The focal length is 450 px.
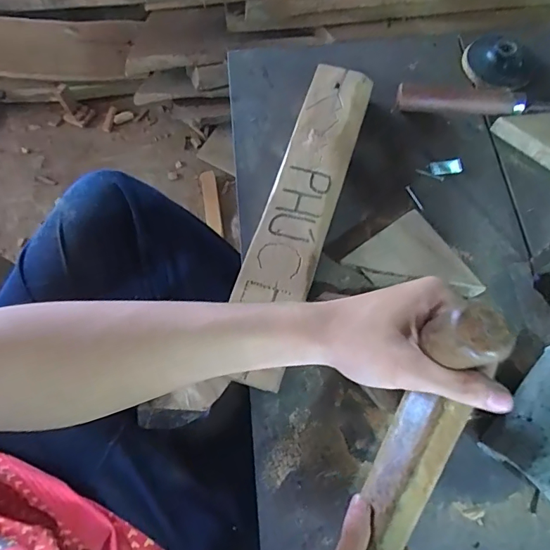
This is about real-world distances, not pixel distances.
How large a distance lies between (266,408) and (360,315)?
0.200 m

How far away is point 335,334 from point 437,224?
0.942 ft

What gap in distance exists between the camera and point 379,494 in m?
0.363

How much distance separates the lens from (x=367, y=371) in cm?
28.4

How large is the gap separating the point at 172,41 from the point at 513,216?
1355mm

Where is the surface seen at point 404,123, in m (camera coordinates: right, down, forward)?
(0.163, -0.191, 0.574)

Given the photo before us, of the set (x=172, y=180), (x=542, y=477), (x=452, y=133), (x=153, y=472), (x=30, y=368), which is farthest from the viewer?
(x=172, y=180)

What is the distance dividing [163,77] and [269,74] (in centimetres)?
100.7

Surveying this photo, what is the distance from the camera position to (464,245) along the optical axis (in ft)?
1.684

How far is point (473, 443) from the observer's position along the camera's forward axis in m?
0.438

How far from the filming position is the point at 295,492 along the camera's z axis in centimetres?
42.4

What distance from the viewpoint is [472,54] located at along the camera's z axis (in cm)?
60.3

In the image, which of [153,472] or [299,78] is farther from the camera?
[299,78]

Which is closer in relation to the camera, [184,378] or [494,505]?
[184,378]

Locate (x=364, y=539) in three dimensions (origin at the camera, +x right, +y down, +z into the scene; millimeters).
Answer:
(67, 198, 340)

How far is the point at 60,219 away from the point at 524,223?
0.527 meters

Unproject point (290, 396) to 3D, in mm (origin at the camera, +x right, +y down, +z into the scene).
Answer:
(15, 121, 455)

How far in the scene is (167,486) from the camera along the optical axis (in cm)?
44.2

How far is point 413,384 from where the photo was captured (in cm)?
26.9

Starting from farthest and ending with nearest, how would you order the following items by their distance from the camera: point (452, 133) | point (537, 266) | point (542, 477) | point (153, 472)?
1. point (452, 133)
2. point (537, 266)
3. point (153, 472)
4. point (542, 477)

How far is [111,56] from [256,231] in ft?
4.491

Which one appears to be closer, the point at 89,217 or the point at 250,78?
the point at 89,217

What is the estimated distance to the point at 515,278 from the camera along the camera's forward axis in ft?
1.642
